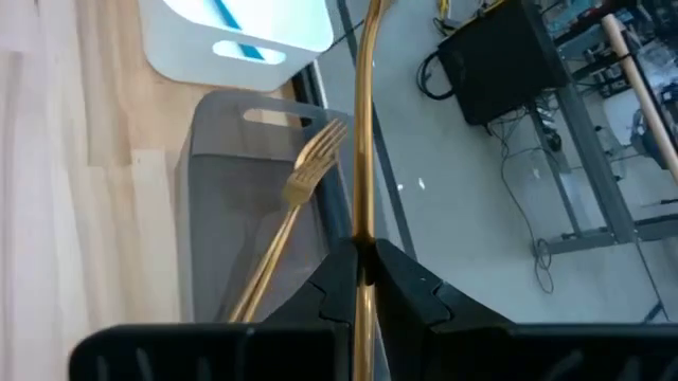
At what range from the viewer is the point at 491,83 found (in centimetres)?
204.5

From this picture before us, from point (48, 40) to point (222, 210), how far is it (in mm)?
168

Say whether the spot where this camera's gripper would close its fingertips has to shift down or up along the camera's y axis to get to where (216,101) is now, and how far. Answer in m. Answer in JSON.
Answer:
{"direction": "up", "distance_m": 0.076}

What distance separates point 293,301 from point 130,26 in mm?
307

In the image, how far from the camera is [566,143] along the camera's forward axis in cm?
234.2

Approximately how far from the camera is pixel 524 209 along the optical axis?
7.827 feet

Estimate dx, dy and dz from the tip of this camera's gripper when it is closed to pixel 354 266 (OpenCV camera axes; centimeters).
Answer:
(-0.7, 0.0, -2.5)

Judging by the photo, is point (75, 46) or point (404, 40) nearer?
point (75, 46)

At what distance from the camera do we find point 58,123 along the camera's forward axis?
0.229 m

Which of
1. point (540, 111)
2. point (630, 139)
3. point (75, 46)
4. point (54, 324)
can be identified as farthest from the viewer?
point (630, 139)

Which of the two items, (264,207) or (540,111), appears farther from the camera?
(540,111)

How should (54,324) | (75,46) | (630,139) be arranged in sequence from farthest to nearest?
1. (630,139)
2. (75,46)
3. (54,324)

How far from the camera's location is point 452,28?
2.561 m

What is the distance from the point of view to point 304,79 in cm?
34.4

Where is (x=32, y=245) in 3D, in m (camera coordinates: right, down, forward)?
(-0.181, 0.031, 0.203)

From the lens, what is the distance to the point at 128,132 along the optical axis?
0.253 m

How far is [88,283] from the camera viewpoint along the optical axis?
21.4 centimetres

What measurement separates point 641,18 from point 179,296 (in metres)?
2.873

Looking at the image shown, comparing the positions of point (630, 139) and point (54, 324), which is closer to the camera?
point (54, 324)

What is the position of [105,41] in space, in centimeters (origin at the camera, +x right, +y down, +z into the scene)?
(-17.8, -11.6, 26.2)

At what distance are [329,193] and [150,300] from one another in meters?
0.167

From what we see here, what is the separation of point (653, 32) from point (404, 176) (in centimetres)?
175.3

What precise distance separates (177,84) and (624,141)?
141.44 inches

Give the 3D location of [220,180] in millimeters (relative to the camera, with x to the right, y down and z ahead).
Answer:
(-96, -10, 284)

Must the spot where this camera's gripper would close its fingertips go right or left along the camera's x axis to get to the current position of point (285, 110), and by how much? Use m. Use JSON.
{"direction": "left", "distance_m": 0.049}

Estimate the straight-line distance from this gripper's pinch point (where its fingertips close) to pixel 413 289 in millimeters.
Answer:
37

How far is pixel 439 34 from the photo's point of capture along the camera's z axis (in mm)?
2411
